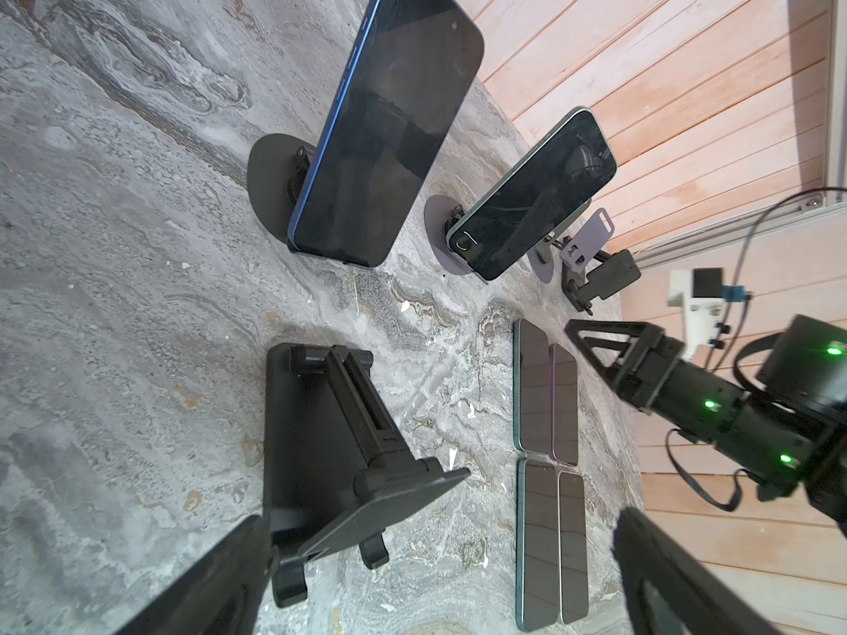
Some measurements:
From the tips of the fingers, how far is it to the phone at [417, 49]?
198 mm.
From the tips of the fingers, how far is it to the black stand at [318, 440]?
146 mm.
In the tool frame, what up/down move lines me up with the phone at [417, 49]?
Up 123 mm.
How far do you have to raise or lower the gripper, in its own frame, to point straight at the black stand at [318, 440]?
Down 70 mm.
